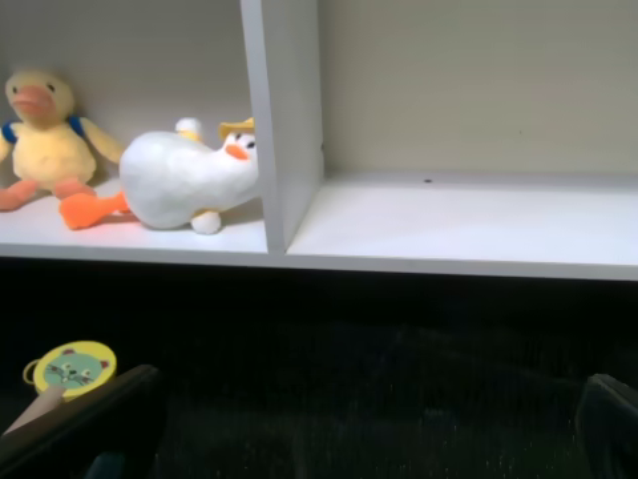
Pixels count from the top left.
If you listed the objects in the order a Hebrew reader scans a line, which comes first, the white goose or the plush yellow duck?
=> The white goose
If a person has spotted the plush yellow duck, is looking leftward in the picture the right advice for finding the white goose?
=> No
